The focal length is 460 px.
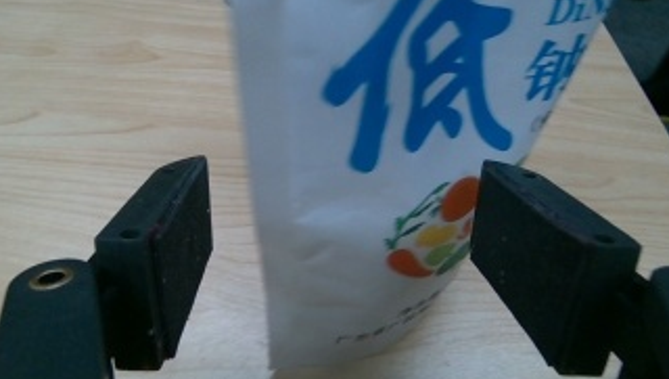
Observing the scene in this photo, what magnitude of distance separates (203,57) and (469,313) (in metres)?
0.209

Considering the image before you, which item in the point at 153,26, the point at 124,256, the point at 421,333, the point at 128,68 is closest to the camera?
the point at 124,256

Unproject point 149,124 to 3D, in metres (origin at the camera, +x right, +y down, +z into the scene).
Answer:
(-0.098, -0.034, 0.233)

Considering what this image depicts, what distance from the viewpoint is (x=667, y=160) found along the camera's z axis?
0.784 ft

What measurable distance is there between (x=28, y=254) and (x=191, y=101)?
112mm

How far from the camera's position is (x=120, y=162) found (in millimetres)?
214

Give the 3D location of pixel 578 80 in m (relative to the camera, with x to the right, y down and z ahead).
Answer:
(0.145, -0.065, 0.279)

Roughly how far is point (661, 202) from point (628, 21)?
165.6 centimetres

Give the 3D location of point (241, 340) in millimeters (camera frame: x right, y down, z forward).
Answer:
(-34, 54, 162)

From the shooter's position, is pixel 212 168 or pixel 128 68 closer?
pixel 212 168

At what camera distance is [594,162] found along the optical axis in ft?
0.770

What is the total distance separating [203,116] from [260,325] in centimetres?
12.3

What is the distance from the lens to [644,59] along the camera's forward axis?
140.2cm

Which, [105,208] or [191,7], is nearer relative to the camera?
[105,208]

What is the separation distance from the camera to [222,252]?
186mm

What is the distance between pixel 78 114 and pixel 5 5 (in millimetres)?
151

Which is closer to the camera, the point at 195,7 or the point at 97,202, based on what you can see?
the point at 97,202

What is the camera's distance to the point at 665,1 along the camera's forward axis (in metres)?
1.659

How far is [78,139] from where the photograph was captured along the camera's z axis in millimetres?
222

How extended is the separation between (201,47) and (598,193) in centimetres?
23.6

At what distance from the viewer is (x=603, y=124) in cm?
25.4

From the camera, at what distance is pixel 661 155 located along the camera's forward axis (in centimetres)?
24.1

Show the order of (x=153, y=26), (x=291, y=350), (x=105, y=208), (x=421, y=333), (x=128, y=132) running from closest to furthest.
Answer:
(x=291, y=350), (x=421, y=333), (x=105, y=208), (x=128, y=132), (x=153, y=26)
